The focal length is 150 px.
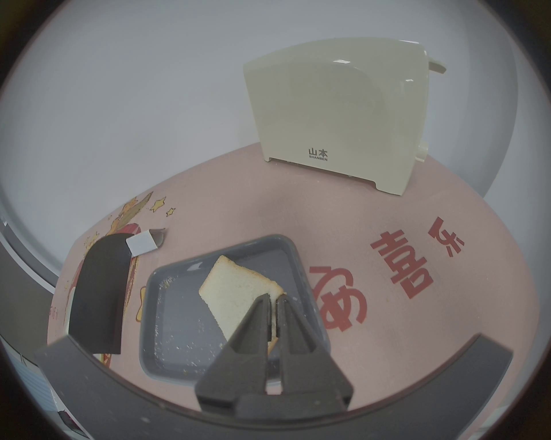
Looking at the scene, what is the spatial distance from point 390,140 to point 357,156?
0.04 meters

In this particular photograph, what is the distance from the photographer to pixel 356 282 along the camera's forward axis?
10.2cm

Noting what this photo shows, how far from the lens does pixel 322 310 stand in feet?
0.31

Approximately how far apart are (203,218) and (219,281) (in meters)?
0.11

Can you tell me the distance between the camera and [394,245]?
112 millimetres

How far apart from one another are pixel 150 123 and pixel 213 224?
11.47 inches

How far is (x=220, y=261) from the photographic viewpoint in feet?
0.38

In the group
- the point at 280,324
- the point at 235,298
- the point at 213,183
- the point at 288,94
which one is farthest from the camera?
the point at 213,183

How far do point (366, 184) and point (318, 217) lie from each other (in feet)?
0.27

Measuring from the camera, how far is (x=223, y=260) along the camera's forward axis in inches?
4.53

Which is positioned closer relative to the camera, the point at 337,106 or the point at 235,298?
the point at 235,298

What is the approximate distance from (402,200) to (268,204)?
0.16 meters

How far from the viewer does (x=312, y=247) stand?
0.427 ft

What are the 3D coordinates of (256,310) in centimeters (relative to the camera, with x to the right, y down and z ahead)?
(-1.0, 5.0, 7.3)

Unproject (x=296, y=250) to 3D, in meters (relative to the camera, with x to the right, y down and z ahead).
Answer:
(0.017, 0.025, 0.120)

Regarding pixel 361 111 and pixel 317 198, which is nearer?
pixel 361 111

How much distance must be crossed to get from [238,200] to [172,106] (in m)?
0.26

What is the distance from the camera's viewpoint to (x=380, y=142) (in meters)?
0.12

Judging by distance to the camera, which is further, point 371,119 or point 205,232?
point 205,232

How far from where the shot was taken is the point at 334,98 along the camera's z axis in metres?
0.12

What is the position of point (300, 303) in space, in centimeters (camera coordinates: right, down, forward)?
(1.8, 6.2, 10.0)

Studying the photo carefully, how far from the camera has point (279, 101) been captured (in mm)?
153

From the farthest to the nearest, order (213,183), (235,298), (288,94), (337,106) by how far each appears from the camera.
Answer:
(213,183)
(288,94)
(337,106)
(235,298)
